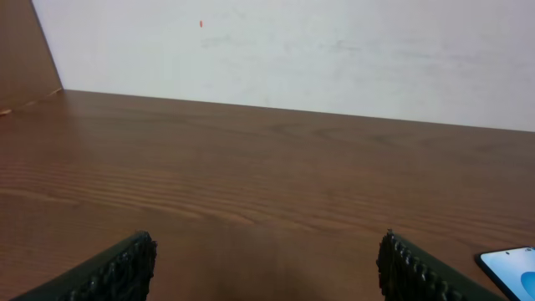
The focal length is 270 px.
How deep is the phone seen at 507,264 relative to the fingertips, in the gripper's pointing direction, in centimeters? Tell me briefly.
12.9 cm more.
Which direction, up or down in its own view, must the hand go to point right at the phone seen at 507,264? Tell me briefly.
Shift down.
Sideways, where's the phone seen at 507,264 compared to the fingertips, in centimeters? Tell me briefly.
24.8 cm right, approximately.
